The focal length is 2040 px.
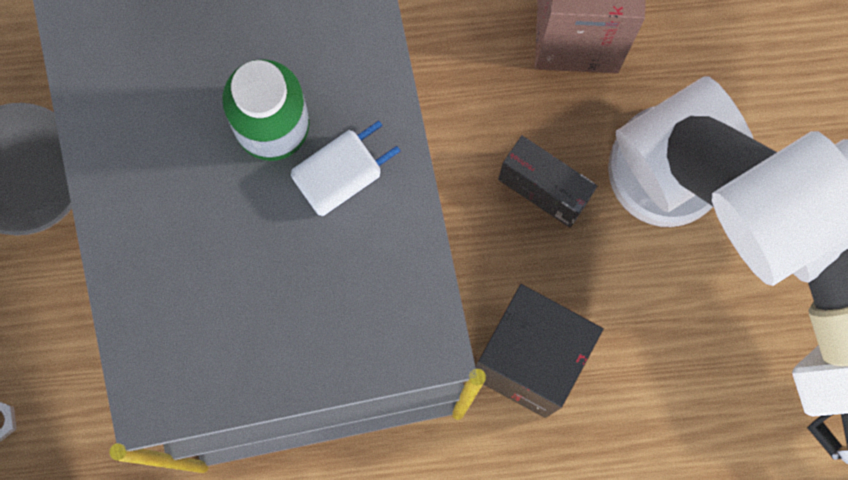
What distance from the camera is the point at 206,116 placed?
1249 mm

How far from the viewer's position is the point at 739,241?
1454 millimetres

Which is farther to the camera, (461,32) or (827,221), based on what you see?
(461,32)

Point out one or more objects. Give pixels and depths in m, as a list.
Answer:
- bottle [266,109]: 1.137 m

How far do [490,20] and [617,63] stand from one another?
0.402 ft

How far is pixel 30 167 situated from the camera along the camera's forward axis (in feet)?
5.741

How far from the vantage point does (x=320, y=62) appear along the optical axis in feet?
4.115

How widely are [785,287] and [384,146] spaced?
607mm

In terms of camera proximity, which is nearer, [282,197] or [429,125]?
[282,197]

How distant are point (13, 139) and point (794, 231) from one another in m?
0.702

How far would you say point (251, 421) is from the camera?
122.6cm

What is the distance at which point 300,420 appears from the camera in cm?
146.9

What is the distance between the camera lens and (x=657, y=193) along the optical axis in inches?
64.04

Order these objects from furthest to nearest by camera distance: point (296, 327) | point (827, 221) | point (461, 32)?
point (461, 32), point (827, 221), point (296, 327)

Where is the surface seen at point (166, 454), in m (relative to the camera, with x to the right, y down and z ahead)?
(-0.182, 0.151, 1.437)

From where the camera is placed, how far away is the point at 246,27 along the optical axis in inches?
49.48

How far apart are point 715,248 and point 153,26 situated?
66.0cm

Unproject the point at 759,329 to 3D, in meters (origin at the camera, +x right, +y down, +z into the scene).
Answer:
(0.287, 0.076, 1.740)
